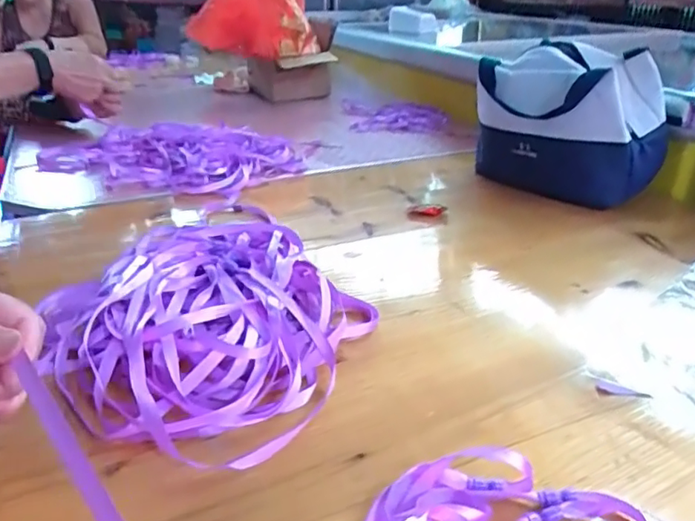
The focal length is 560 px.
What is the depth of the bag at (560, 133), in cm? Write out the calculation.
Opposite edges: (477, 117), (666, 117)
Actual span ≈ 25.8 cm
Apparent span = 666 - 477 = 189 px
Depth = focal length × actual span / apparent span = 560 × 25.8 / 189 = 76.4 cm
